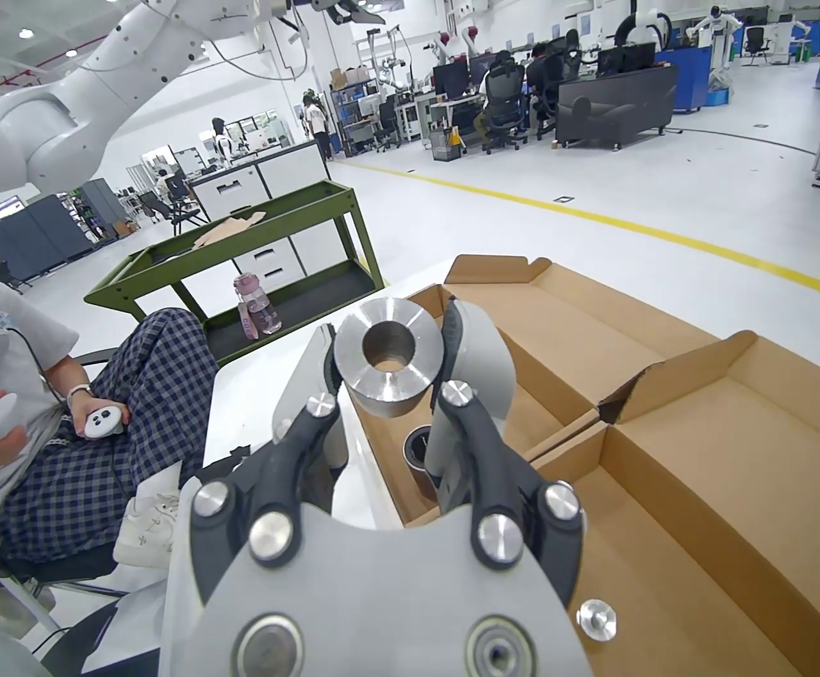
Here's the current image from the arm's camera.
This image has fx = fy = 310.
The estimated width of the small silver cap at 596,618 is 1 inch.
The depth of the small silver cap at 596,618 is 7 inches.
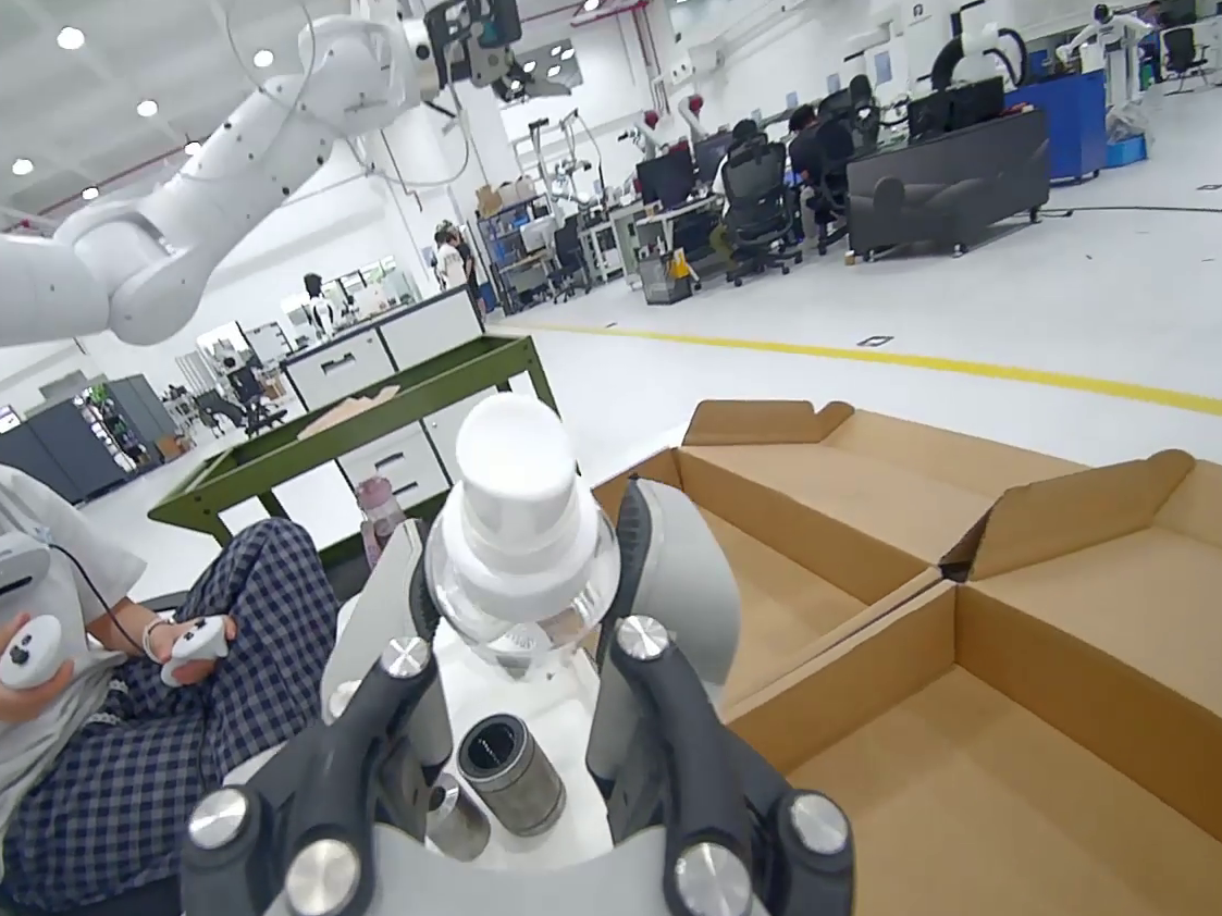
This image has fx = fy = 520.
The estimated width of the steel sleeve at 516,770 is 2 inches.
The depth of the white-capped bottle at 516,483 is 3 inches.
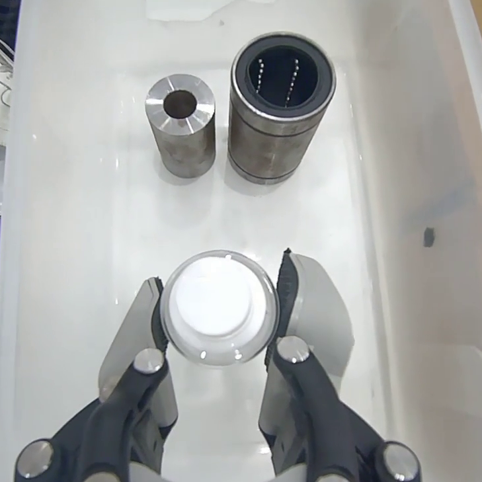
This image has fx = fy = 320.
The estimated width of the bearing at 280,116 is 2 inches.
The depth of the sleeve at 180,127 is 7 inches.
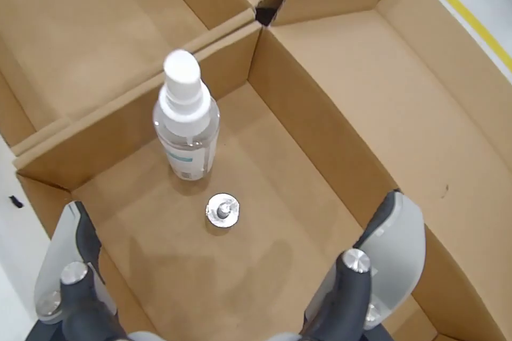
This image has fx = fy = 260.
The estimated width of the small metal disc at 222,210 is 1 inch.
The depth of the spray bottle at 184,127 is 5 inches.
